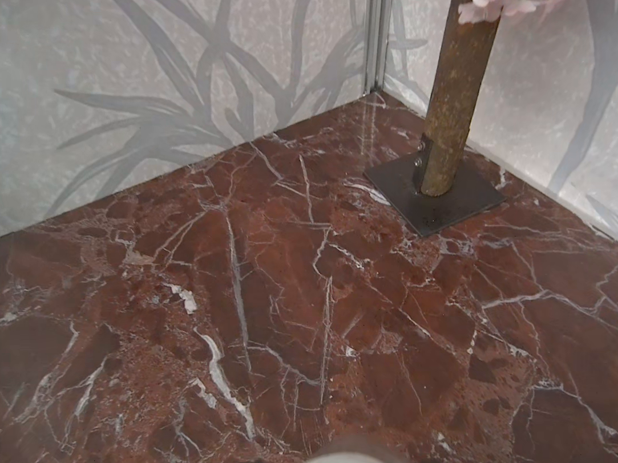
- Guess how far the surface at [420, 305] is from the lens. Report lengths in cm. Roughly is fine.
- Along the camera's viewing axis, the surface at [420, 305] is 41 centimetres out.
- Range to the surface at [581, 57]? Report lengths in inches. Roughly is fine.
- The camera sees the surface at [581, 57] at a depth of 18 inches.
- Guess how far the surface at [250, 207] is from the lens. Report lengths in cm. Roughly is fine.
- The z-distance from the camera to the surface at [250, 207] is 52 centimetres.
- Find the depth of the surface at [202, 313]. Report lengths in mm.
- Looking through the camera, the surface at [202, 313] is about 415 millimetres away.
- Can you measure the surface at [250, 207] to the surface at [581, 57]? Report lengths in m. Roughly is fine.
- The real-world distance between the surface at [250, 207] and the surface at [581, 57] is approximately 0.45 metres.
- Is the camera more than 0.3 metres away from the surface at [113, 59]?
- yes
